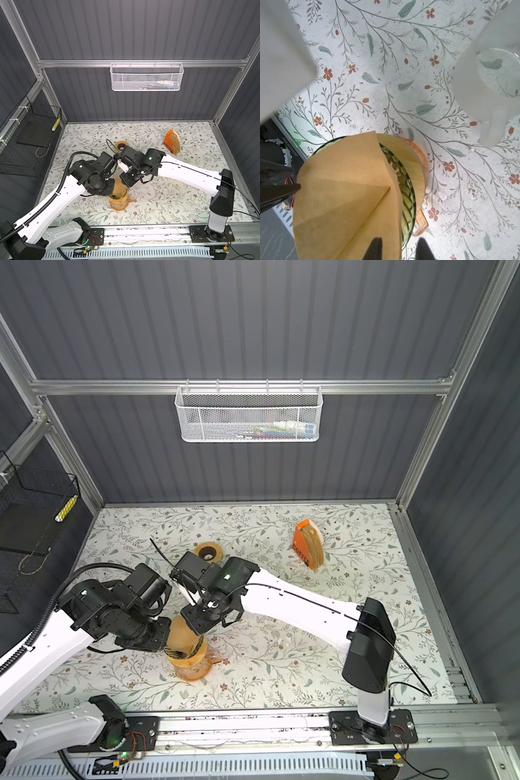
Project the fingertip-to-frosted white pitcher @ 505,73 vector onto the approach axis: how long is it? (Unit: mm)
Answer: around 186 millimeters
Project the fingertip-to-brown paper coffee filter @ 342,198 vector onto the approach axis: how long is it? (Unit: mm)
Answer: around 47 millimeters
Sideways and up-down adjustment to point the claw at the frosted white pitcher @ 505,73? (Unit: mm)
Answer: right by 146 millimeters; up by 68 millimeters
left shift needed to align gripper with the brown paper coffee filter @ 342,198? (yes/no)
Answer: yes
